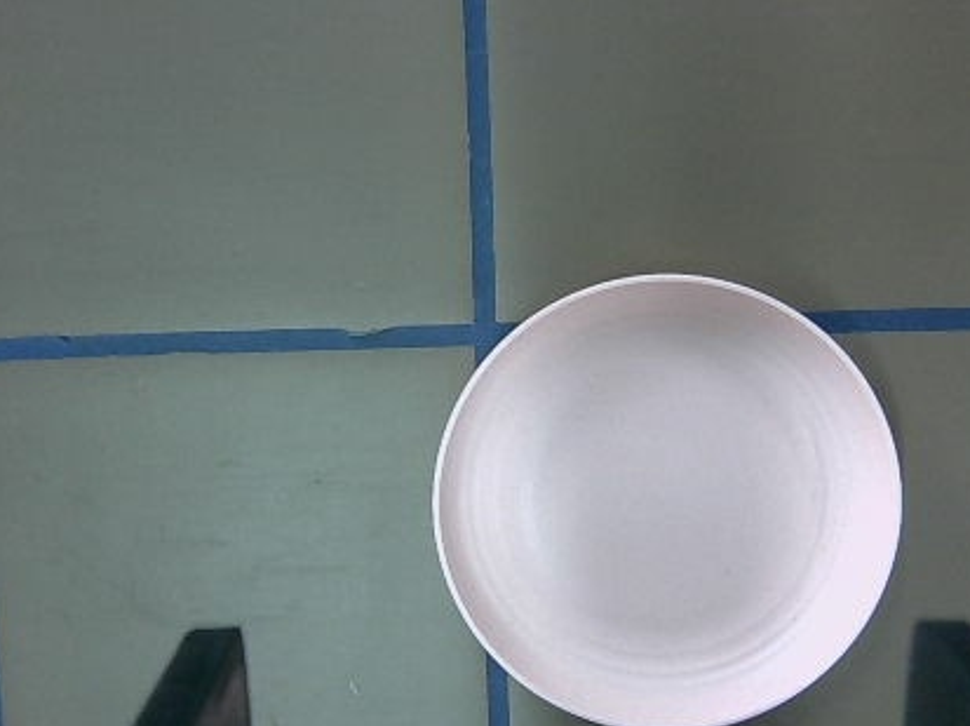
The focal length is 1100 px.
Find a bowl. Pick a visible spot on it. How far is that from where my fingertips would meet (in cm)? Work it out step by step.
Where the fingertips would meet: at (575, 654), depth: about 15.9 cm
Bowl: at (668, 468), depth: about 48.7 cm
Forward = object depth - fingertip depth = 48.7 - 15.9 = 32.8 cm
Right of the fingertips: about 6.5 cm
Down from the fingertips: about -0.3 cm
Straight-line distance = sqrt(forward^2 + right^2 + down^2) = sqrt(32.8^2 + 6.5^2 + (-0.3)^2) = 33.4 cm
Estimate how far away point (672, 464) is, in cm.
48.7
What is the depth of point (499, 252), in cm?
48.2
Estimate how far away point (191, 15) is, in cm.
47.4
